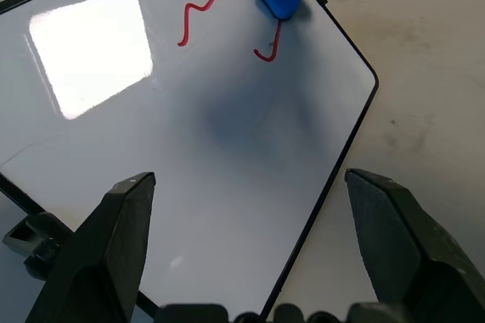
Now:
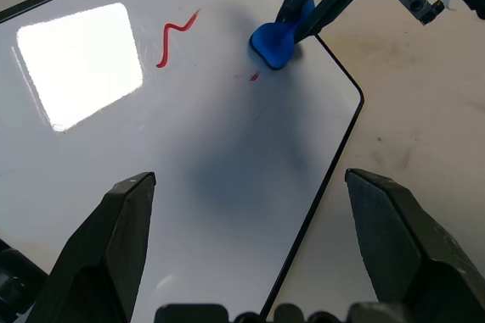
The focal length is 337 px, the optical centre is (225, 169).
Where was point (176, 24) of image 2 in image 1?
[196, 4]
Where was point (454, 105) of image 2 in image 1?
[471, 91]
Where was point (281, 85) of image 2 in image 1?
[296, 68]
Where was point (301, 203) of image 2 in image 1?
[313, 184]
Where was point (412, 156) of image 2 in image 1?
[425, 141]
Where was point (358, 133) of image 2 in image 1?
[372, 118]
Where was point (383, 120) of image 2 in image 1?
[397, 105]
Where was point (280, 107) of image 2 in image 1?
[294, 90]
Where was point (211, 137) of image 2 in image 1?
[226, 118]
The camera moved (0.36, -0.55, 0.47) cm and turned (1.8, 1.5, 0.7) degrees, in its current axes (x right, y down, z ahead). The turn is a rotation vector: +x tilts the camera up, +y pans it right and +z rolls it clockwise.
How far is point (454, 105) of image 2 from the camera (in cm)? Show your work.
Match in image 1: (471, 91)
Lens distortion: small
With the camera's turn undone = (471, 91) rotated by (-1.8, -1.5, -0.7) degrees = (455, 101)
Shift in y = 101 - 105 = -4 px, too small to triangulate
Depth ~ 31.8 cm
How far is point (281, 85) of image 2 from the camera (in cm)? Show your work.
Match in image 1: (296, 68)
Lens distortion: small
With the camera's turn undone = (296, 68) rotated by (-1.8, -1.5, -0.7) degrees = (285, 79)
Shift in y = 79 - 85 = -6 px, too small to triangulate
Depth ~ 26.1 cm
